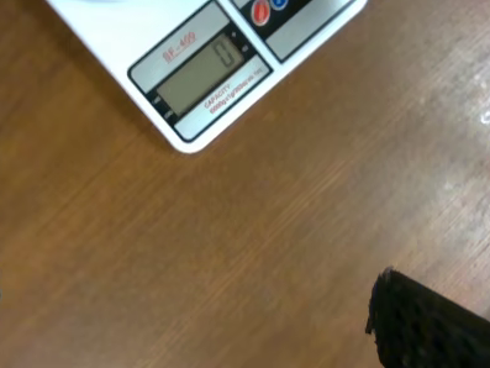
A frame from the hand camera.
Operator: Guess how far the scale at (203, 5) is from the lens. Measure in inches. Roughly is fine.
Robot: The depth is 9 in.
